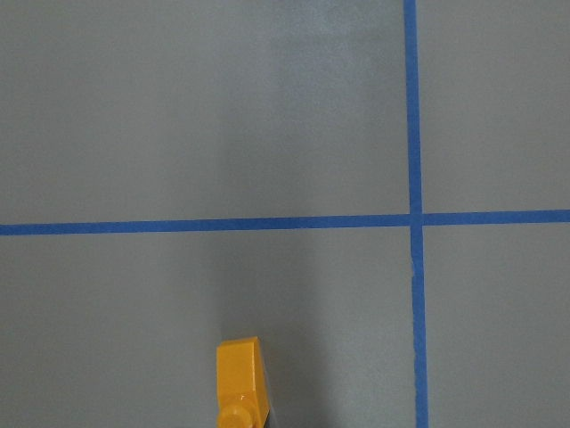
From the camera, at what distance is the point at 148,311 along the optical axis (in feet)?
1.184

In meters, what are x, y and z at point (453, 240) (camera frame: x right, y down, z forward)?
(0.136, 0.022, 0.333)

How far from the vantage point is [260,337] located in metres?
0.350

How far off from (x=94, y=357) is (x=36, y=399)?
2.72 inches

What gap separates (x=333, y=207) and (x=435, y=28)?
0.555 feet

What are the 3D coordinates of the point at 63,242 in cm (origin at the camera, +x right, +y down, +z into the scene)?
(-20.0, 2.6, 37.0)

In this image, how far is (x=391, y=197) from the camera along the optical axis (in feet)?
1.114

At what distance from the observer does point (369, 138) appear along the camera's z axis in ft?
1.124

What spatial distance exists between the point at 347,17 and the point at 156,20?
6.61 inches

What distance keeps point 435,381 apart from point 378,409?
0.170 ft

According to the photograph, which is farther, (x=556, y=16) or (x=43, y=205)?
(x=43, y=205)

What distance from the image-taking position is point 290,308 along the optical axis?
347 millimetres

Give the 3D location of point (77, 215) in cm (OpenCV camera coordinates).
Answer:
(-18.8, 0.2, 37.0)

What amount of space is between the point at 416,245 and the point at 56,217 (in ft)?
1.038

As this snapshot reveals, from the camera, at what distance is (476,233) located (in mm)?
332

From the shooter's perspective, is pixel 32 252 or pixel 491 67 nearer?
pixel 491 67

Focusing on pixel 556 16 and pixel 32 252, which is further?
pixel 32 252

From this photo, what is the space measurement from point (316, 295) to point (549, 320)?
18.5 centimetres

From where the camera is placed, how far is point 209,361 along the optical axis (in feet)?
1.161

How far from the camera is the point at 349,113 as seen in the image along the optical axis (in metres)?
0.345

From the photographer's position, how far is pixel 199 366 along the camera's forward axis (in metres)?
0.355
